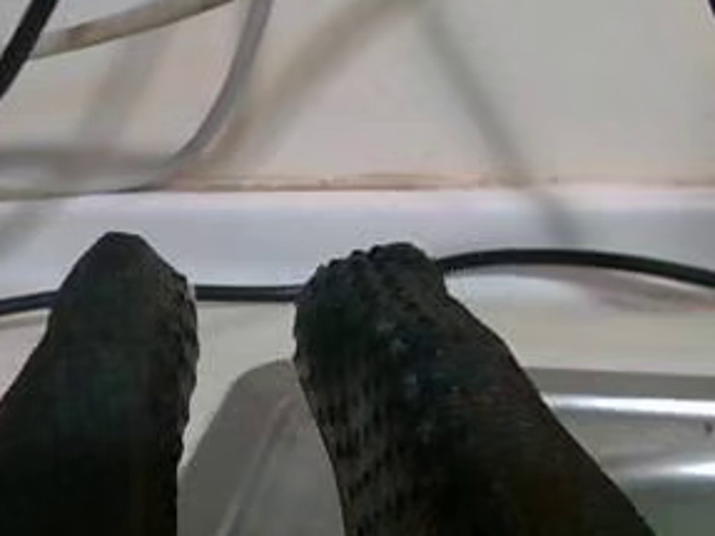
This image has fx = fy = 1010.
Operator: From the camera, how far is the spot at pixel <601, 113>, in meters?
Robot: 0.339
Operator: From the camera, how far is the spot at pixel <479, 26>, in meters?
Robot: 0.335
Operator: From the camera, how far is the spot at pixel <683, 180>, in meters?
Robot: 0.343
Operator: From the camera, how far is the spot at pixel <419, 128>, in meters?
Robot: 0.350
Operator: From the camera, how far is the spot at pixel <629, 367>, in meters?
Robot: 0.300
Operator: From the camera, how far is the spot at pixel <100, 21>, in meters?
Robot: 0.292
